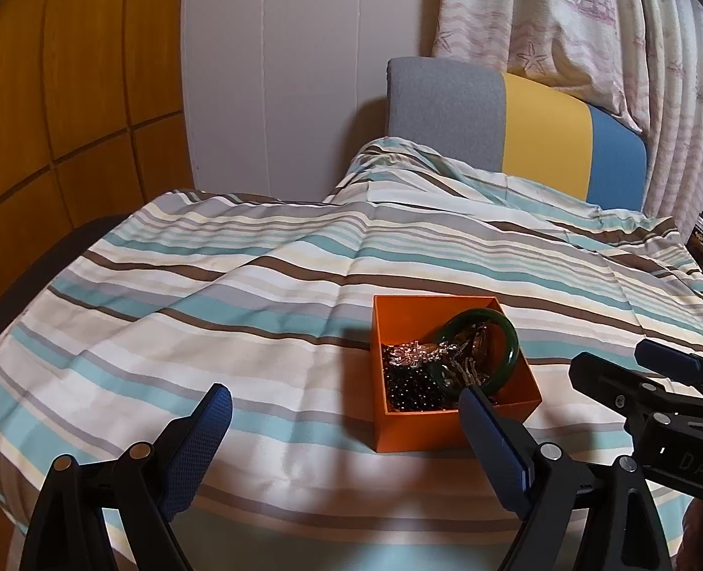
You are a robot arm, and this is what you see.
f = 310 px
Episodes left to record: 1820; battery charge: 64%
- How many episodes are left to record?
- There are 1820 episodes left to record.
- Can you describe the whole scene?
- An open orange box holding dark beads, a green bangle and other shiny items sits on a bed with a striped cover. Behind it are a grey, yellow and blue headboard or cushion, a pale wall and a patterned curtain, with wooden panels on the left. Black gripper parts reach in from the bottom and right of the view.
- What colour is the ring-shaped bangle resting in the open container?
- The ring-shaped bangle is dark green.
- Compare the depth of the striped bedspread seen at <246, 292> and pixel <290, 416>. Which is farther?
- The striped bedspread seen at <246, 292> sits farther back.
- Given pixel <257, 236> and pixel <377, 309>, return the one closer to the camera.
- The nearer one is pixel <377, 309>.
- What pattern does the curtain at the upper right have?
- The curtain has starfish and wavy lines printed on it.
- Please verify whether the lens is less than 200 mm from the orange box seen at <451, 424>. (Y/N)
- Y
